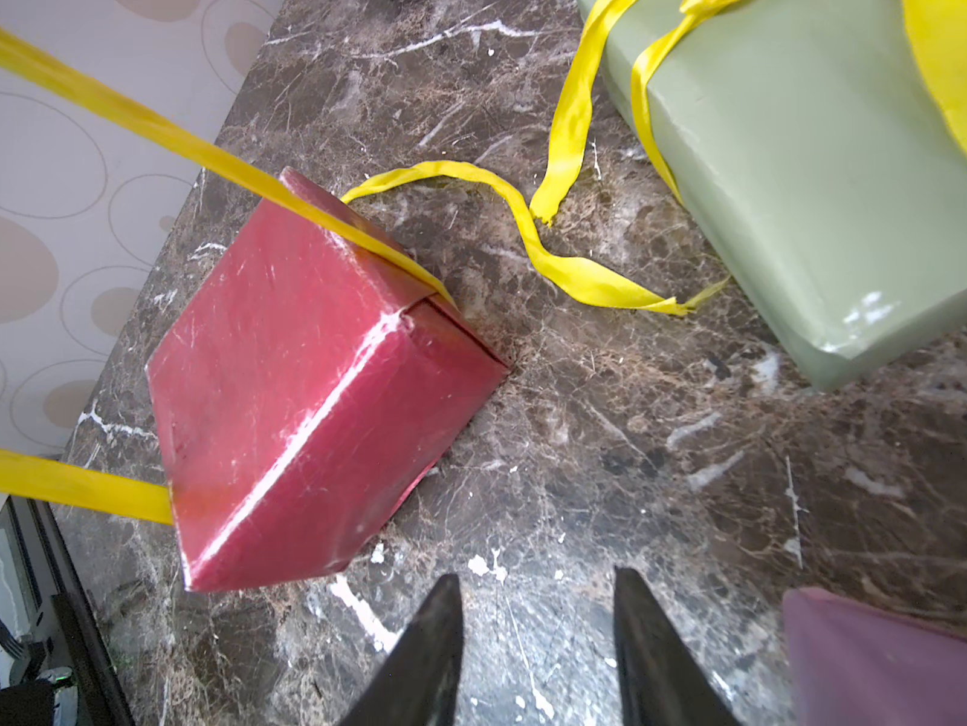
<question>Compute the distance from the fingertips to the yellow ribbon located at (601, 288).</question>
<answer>13.0 cm.</answer>
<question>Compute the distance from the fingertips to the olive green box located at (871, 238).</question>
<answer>11.3 cm.</answer>
